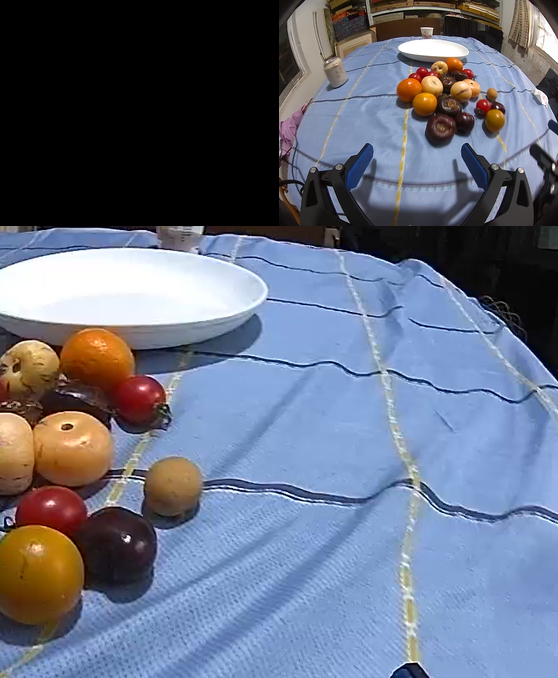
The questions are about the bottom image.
Prompt: Taking the yellow-orange fruit at (x=34, y=574) as the reference, how far behind it is the plate at (x=122, y=295) in depth? Answer in a sentence.
Response: Seen from the camera, the plate at (x=122, y=295) lies further off than the yellow-orange fruit at (x=34, y=574) by about 31.7 centimeters.

Prompt: If you measured from the camera, would the surface at (x=169, y=228) or the surface at (x=103, y=439) be closer? Answer in a sentence.
Response: Of the surface at (x=169, y=228) and the surface at (x=103, y=439), nearest the camera position is the surface at (x=103, y=439).

Prompt: Please give distance of the plate at (x=122, y=295) from the yellow-orange fruit at (x=34, y=574). Answer in a sentence.
Response: The distance separating the plate at (x=122, y=295) and the yellow-orange fruit at (x=34, y=574) is roughly 38.0 centimeters.

Prompt: In terms of distance to the camera, which is greater: the surface at (x=33, y=286) or the surface at (x=402, y=501)? Answer in a sentence.
Response: From the camera's viewpoint, the farther of the surface at (x=33, y=286) and the surface at (x=402, y=501) is the surface at (x=33, y=286).

